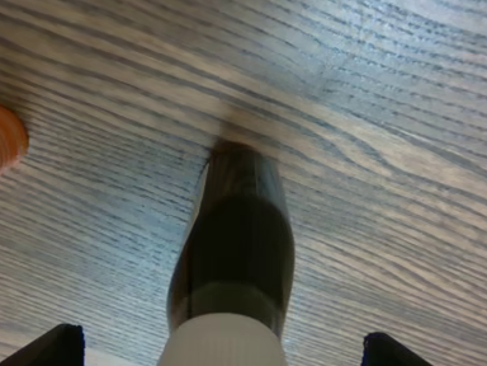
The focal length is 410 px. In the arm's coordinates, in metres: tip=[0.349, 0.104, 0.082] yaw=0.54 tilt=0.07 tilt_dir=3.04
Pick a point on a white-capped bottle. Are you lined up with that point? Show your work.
White-capped bottle: at (232, 291)
Going straight down, the gripper lands at: (232, 198)
Offset right in the picture ≈ 0.004 m
Offset up in the picture ≈ 0.014 m, after correcting for the viewing angle (in raw pixels, the point is below the landing spot)
Picture right, in the arm's axes = (cos(yaw), sin(yaw)) = (cos(0.54), sin(0.54)) = (0.858, 0.514)
Picture up, in the arm's axes = (-sin(yaw), cos(yaw)) = (-0.514, 0.858)
Move = offset right * picture right + offset up * picture up = 0.004 * (0.858, 0.514) + 0.014 * (-0.514, 0.858) = (-0.004, 0.014) m
Target = tip + move = (0.349, 0.104) + (-0.004, 0.014) = (0.345, 0.118) m
Distance to move = sqrt((-0.004)^2 + 0.014^2) = 0.015 m
Lined up (within 0.02 m)? 0.015 < 0.02, so yes
